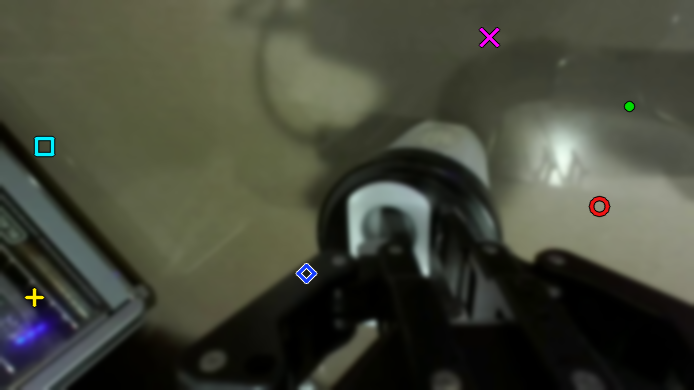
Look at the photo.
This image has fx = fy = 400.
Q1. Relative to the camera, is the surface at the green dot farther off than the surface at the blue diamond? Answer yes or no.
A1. Yes.

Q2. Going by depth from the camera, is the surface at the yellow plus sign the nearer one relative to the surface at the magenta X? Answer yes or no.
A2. No.

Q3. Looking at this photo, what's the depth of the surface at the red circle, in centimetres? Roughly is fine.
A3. Around 29 cm.

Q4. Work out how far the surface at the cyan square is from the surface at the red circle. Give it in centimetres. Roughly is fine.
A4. Around 58 cm.

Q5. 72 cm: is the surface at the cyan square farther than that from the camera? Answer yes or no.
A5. No.

